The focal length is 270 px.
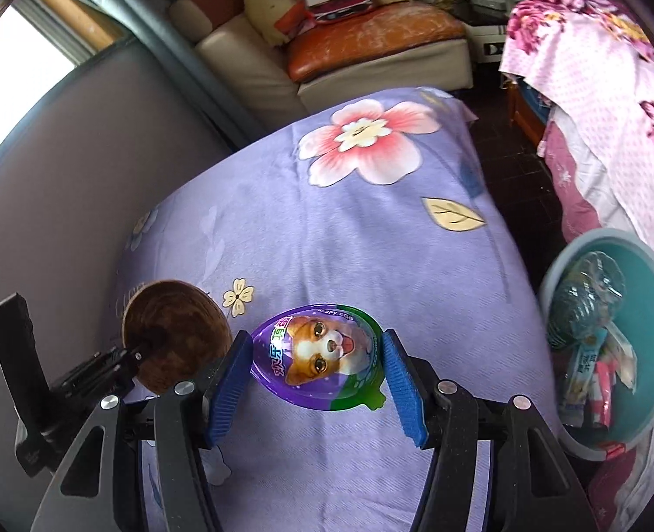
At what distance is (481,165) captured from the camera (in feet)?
2.494

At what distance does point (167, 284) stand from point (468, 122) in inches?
17.68

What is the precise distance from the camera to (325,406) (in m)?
0.102

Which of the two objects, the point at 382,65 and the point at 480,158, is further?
the point at 480,158

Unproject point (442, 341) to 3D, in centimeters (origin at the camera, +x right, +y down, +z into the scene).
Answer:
(7.7, 5.0, 16.2)

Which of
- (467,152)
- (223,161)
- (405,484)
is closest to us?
(405,484)

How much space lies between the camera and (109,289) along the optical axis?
1.454 feet

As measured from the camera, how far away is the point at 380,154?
24.0 cm

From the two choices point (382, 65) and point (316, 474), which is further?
point (382, 65)

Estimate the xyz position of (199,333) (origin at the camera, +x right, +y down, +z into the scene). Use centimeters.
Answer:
(-10.8, 5.7, 20.5)

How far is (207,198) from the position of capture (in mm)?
355

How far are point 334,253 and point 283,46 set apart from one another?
1.119 meters

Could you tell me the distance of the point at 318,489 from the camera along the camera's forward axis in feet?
0.481

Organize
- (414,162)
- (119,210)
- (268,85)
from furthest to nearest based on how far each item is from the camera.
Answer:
1. (268,85)
2. (119,210)
3. (414,162)

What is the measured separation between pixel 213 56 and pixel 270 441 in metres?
0.948

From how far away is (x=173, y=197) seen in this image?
417mm

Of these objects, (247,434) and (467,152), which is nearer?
(247,434)

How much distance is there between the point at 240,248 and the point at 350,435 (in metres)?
0.213

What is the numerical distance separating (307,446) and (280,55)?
1165 millimetres

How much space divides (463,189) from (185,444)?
236 millimetres

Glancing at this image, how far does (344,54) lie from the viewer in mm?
653

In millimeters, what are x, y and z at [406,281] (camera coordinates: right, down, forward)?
(58, 11, 189)

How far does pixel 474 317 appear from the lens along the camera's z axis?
0.159 m
